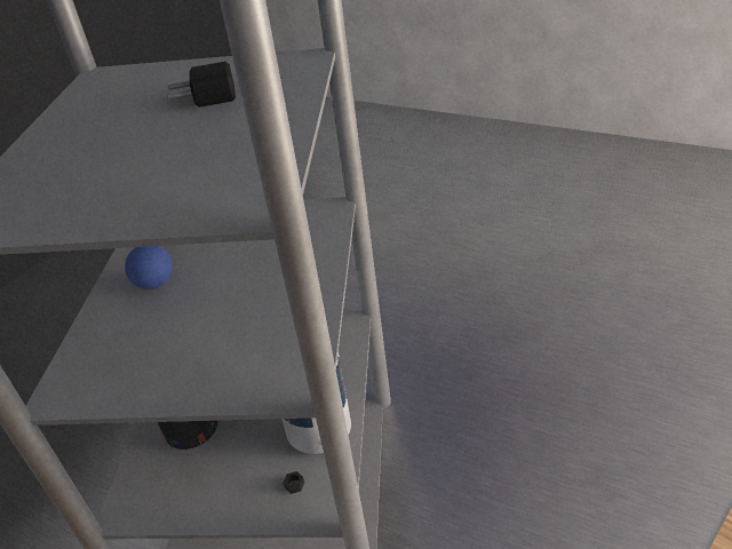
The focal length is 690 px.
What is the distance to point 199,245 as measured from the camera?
0.66 m

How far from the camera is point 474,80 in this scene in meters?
1.45

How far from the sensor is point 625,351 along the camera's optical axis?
35.87 inches

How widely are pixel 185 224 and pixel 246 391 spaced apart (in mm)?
154

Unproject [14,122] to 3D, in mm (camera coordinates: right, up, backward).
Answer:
(-578, 249, -1127)

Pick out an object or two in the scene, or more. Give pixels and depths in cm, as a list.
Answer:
- nut (292, 478): 61.6 cm
- charger (207, 85): 51.5 cm
- ball (148, 267): 58.2 cm

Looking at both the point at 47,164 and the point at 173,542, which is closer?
the point at 47,164

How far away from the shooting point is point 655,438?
2.624 ft

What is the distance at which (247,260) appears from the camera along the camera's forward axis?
627 mm

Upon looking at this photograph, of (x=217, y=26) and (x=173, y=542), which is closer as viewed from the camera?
(x=173, y=542)

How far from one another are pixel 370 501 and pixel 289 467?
0.575 feet

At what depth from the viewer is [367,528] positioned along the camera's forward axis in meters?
0.74

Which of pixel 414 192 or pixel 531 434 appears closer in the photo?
pixel 531 434

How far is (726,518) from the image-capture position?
71.1 centimetres

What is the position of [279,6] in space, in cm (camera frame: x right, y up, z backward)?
(-19.8, 61.4, -156.9)

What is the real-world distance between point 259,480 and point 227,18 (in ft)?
1.44

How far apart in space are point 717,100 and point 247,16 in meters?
1.18

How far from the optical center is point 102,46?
1.25 metres
